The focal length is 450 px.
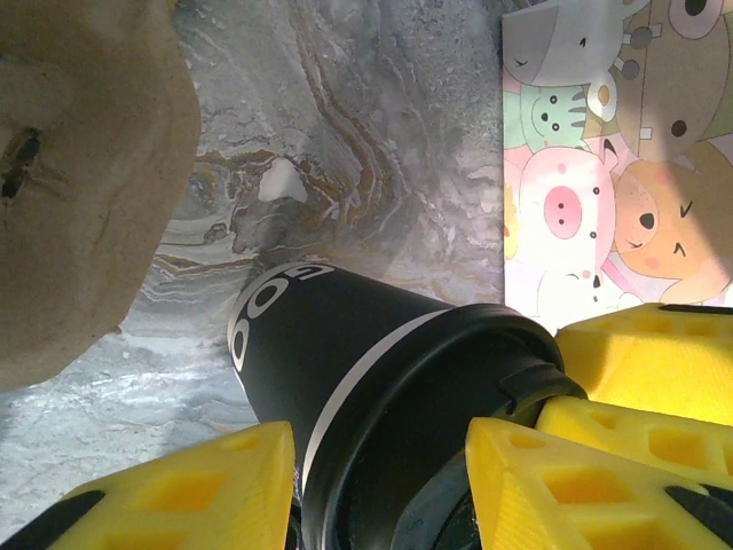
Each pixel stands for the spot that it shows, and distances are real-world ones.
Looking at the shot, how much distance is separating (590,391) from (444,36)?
0.168 metres

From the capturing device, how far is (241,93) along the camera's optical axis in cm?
16.6

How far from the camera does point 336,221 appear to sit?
0.205m

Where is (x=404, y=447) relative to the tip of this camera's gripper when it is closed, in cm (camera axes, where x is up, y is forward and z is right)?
(-0.1, 0.2, 0.6)

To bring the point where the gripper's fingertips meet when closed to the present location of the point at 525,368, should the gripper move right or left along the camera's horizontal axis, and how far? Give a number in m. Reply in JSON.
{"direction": "right", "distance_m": 0.035}

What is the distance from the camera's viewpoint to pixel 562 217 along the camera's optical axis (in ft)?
0.756

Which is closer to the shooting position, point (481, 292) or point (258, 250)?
point (258, 250)

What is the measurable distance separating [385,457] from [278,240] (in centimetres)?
11.7

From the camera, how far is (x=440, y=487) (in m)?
0.095

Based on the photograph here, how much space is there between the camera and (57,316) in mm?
109

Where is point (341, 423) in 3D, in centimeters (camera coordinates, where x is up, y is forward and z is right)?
(-3.2, 9.8, -0.7)

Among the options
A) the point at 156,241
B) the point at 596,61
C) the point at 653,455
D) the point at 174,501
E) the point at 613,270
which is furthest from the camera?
the point at 613,270

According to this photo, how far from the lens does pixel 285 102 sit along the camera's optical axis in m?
0.176

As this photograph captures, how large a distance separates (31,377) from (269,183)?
0.348ft

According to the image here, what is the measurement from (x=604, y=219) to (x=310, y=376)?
16.4 cm

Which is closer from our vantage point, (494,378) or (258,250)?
(494,378)

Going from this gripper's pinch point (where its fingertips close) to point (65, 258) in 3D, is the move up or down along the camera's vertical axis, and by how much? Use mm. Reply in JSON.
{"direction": "up", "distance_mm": 39}

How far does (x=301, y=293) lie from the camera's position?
0.154 m

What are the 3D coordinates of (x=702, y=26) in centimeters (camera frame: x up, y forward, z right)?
(8.6, 15.5, 11.5)

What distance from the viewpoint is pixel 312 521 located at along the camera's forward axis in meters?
0.102

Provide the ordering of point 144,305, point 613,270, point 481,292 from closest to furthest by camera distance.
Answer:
point 144,305 < point 613,270 < point 481,292

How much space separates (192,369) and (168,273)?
4.3 centimetres

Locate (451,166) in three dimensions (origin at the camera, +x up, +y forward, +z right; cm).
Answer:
(5.7, 23.6, 4.2)

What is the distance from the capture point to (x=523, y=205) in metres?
0.251

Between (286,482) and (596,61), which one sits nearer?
(286,482)

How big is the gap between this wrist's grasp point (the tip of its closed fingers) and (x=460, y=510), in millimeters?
27
